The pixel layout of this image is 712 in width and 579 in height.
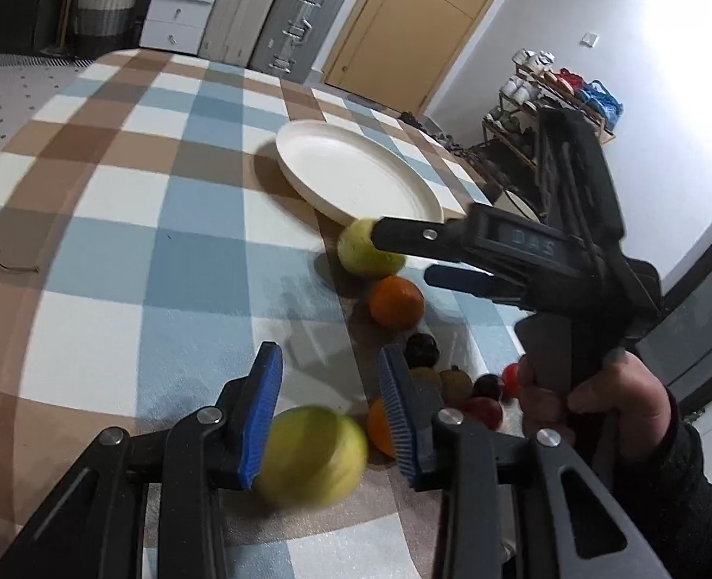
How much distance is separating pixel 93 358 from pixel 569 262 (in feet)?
0.768

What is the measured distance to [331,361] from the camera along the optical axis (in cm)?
20.5

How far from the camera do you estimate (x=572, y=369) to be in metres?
0.149

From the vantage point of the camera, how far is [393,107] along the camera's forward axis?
243.8 cm

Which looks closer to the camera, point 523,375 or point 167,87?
point 523,375

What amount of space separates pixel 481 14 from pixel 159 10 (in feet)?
7.460

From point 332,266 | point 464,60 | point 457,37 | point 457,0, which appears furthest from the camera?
point 464,60

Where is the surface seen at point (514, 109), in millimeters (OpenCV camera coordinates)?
(986, -1058, 1650)

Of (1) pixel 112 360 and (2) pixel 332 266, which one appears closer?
(1) pixel 112 360

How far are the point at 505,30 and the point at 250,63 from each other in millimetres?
1885

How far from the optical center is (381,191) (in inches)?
14.65

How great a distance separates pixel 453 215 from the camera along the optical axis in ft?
1.460

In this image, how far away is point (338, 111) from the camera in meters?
0.517

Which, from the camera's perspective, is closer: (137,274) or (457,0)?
(137,274)

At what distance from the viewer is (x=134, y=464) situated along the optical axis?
0.057m

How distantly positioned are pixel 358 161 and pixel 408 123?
1.967 m

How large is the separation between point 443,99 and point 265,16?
5.468 ft

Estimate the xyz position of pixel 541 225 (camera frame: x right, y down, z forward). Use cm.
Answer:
(8.6, -2.8, 13.5)

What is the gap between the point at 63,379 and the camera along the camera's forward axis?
0.368ft

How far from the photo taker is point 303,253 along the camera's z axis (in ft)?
0.830

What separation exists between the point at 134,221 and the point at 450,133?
2.587 metres

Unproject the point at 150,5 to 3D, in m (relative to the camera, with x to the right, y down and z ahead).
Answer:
(-1.021, -1.432, 0.971)

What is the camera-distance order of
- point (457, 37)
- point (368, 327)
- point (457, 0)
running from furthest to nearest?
1. point (457, 37)
2. point (457, 0)
3. point (368, 327)
